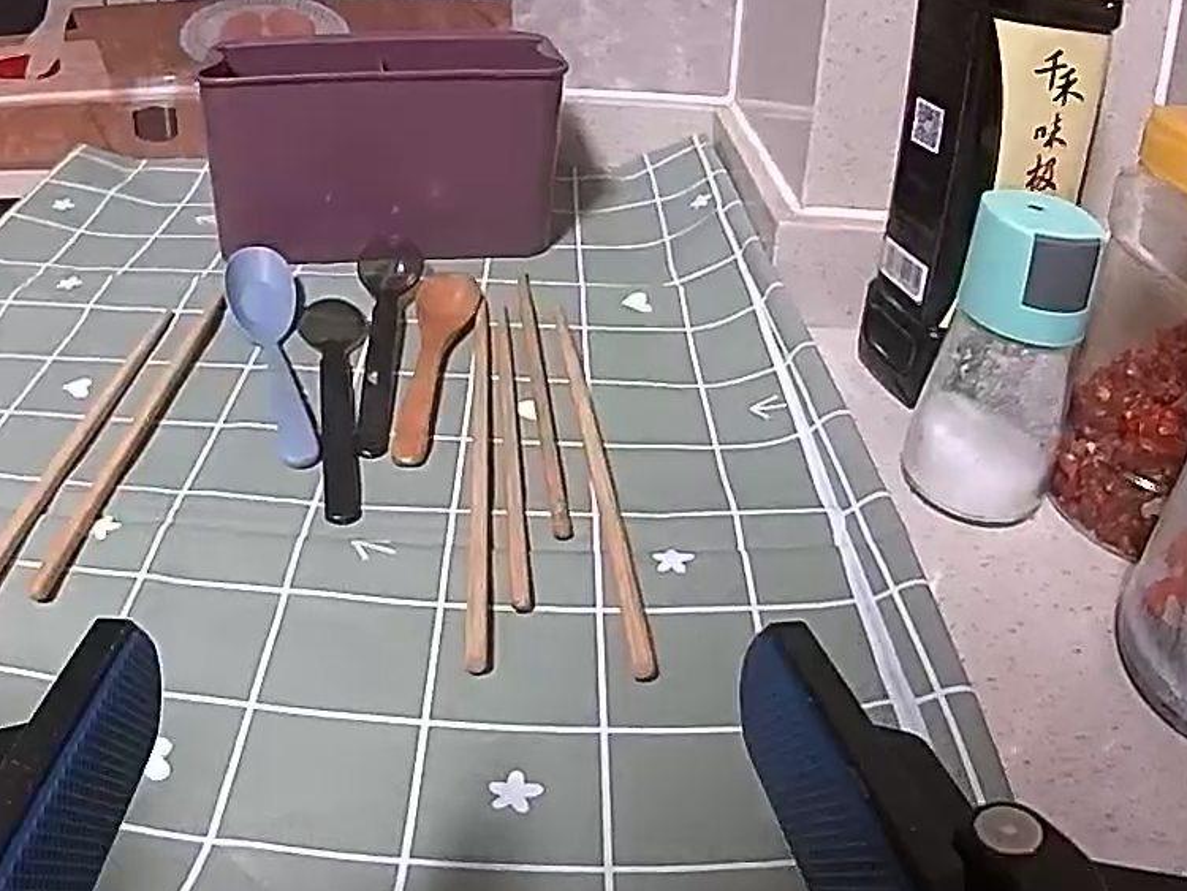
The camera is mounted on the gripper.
longest dimension the purple utensil box
[A] 179 mm
[B] 275 mm
[C] 423 mm
[D] 651 mm
A
Give the depth of the blue spoon at (265, 296) relative to the camera.
[A] 448 mm
[B] 188 mm
[C] 291 mm
[D] 691 mm
A
How far is the brown spoon at (440, 304) from me, looking through this camera?
[A] 843 mm
[B] 452 mm
B
